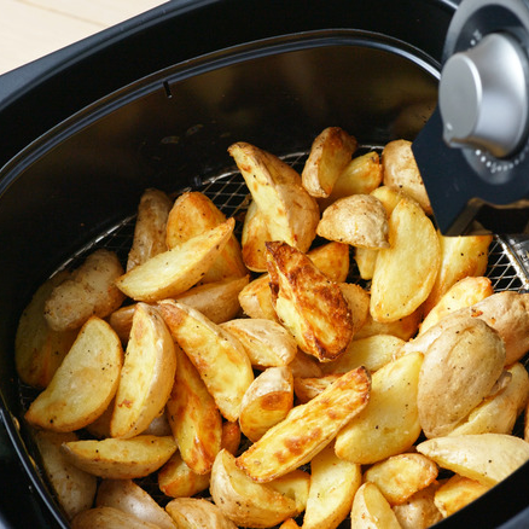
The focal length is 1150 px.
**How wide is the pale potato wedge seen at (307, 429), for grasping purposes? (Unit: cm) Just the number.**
2.0

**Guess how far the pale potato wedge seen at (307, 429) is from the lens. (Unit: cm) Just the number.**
47.2

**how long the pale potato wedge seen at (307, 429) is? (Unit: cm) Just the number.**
6.4

